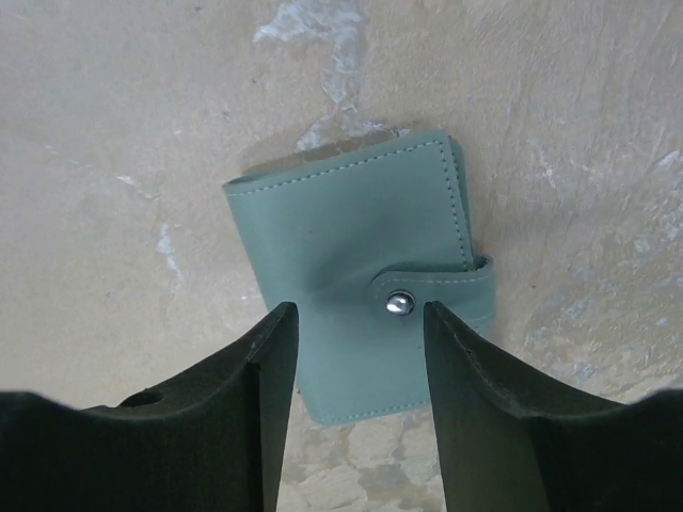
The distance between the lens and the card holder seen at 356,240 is 15 centimetres.
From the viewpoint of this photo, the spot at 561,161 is 15 centimetres away.
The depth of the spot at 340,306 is 17 centimetres.
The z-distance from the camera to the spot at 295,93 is 15 centimetres.
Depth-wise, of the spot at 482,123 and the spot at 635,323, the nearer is the spot at 482,123.
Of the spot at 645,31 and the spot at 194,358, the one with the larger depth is the spot at 194,358.
